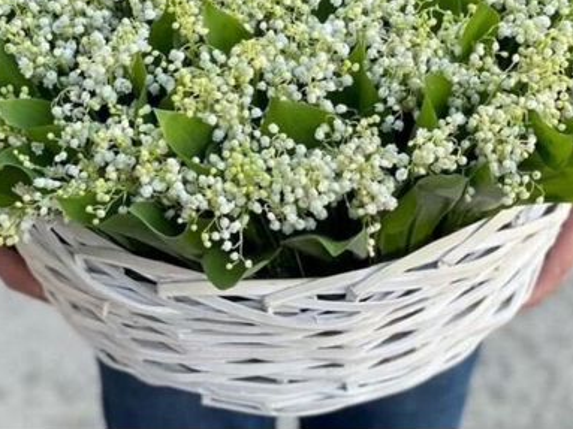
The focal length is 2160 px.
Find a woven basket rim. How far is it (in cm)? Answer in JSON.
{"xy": [285, 283], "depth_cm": 129.8}
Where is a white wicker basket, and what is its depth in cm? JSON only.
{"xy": [328, 310], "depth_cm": 130.6}
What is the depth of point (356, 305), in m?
1.30
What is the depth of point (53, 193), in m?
1.27
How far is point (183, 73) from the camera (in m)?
1.27
